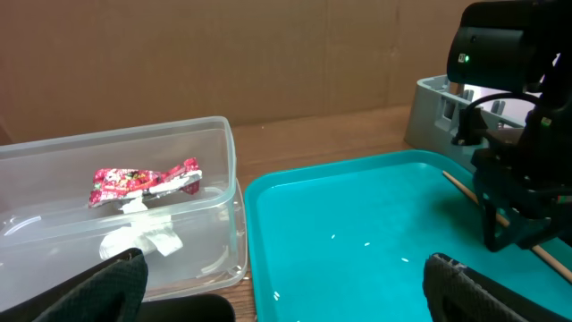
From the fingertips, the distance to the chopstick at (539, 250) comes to 32.6 cm.
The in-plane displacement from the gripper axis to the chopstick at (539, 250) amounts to 25.5 cm to the right and 13.6 cm down.
